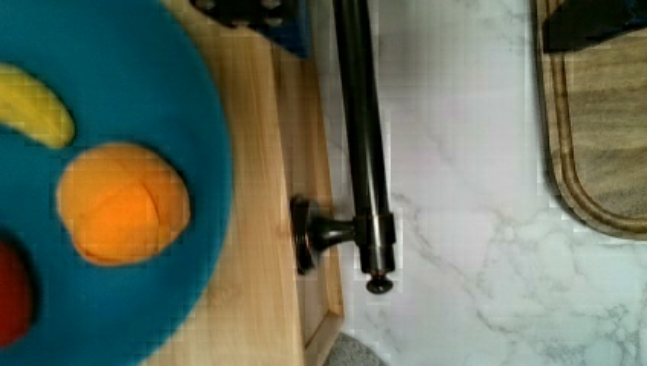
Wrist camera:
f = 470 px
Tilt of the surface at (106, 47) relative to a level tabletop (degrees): 19
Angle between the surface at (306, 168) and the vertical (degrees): 1
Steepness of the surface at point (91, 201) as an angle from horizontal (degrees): 21
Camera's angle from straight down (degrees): 13
